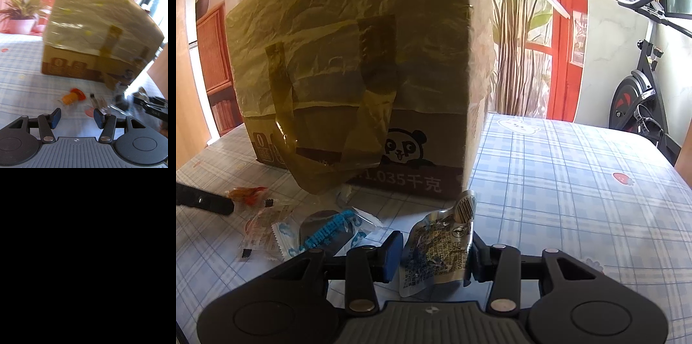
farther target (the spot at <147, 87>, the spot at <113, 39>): The spot at <147, 87>
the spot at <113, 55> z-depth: 20.1 cm
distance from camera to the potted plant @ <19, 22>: 31.5 cm
